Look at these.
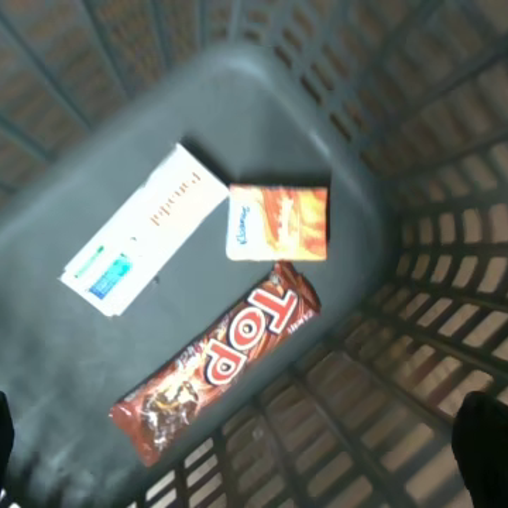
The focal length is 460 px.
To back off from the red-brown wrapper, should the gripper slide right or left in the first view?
Right
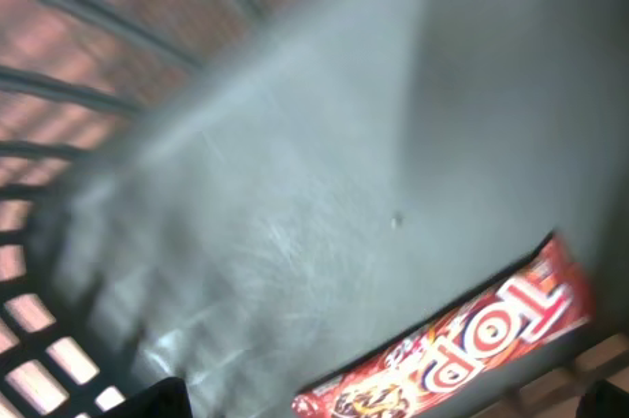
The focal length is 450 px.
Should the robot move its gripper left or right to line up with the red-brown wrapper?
Right
